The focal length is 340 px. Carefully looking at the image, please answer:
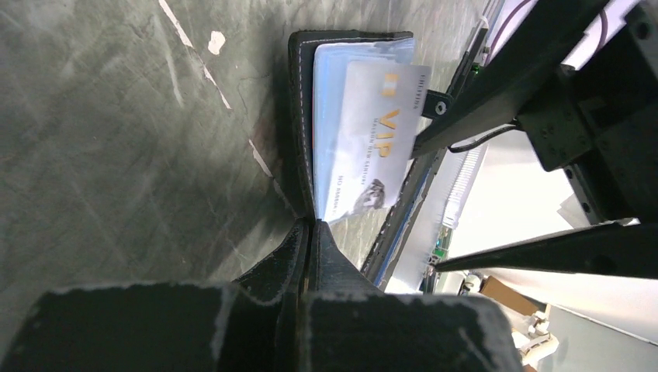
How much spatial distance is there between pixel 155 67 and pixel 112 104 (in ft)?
0.050

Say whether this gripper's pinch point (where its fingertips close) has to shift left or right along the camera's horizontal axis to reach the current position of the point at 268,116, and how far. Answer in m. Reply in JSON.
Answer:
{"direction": "left", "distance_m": 0.018}

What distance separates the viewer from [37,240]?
0.251ft

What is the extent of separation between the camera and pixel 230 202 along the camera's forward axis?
130 mm

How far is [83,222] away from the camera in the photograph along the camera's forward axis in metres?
0.084

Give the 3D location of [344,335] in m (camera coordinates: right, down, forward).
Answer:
(0.001, 0.014, 0.031)

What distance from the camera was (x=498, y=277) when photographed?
2.316 meters

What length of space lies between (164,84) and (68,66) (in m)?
0.023

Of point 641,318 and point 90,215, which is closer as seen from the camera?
point 90,215

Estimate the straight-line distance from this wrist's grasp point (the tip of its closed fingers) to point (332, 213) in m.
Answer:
0.025

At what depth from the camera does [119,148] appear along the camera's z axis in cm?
8.6

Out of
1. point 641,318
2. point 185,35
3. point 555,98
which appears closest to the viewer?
point 185,35

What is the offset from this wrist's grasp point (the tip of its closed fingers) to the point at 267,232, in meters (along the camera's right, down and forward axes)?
(-0.023, 0.004, 0.011)

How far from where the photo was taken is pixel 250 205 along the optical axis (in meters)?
0.142

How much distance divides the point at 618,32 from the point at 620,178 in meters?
0.059

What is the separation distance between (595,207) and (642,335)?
2671 millimetres

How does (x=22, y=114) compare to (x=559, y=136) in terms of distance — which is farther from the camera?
(x=559, y=136)

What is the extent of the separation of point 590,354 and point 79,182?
2.772 meters

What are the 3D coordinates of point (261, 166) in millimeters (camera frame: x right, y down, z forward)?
(-28, -9, 140)

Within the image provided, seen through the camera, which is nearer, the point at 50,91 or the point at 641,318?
the point at 50,91

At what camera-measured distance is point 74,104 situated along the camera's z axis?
75mm

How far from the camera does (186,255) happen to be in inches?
4.65

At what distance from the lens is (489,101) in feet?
0.528

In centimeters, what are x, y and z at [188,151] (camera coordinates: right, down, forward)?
(-4.4, -1.2, 10.6)

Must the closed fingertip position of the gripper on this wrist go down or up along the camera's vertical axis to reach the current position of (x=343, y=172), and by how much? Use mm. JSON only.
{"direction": "up", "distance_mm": 25}

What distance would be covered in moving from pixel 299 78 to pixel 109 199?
7.5cm

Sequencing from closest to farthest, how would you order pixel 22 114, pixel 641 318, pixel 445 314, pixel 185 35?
1. pixel 445 314
2. pixel 22 114
3. pixel 185 35
4. pixel 641 318
